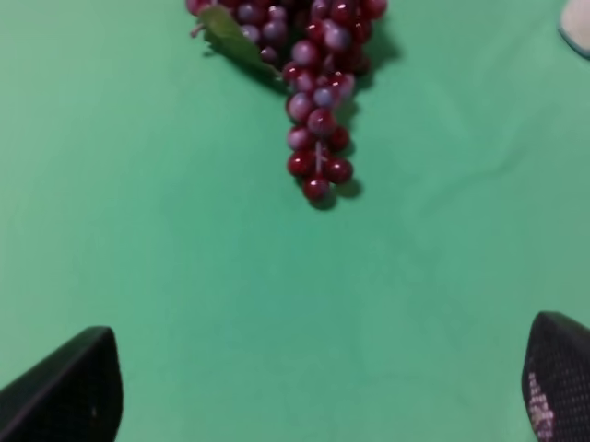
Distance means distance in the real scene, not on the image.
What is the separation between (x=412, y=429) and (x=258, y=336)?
0.290 feet

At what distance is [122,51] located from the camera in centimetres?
38.9

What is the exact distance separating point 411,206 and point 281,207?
7.8 cm

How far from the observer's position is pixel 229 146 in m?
0.354

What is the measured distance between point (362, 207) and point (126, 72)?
0.185 metres

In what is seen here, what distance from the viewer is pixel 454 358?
11.54 inches

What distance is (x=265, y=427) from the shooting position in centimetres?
27.2

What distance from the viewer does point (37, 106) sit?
363 millimetres

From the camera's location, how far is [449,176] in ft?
1.147

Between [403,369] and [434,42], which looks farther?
[434,42]

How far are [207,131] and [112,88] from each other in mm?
72

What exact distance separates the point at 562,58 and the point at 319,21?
0.182m

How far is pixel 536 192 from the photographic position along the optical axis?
13.63 inches

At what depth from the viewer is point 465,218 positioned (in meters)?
0.335

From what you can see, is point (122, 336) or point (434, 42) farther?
point (434, 42)

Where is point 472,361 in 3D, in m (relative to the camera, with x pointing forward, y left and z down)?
(0.293, -0.092, 0.074)

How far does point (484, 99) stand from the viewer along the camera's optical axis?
382 mm

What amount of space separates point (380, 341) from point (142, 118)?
0.668ft

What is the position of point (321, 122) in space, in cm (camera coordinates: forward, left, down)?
(33.7, -1.6, -5.7)

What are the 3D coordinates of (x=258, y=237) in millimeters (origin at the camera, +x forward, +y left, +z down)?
(323, 21, 11)
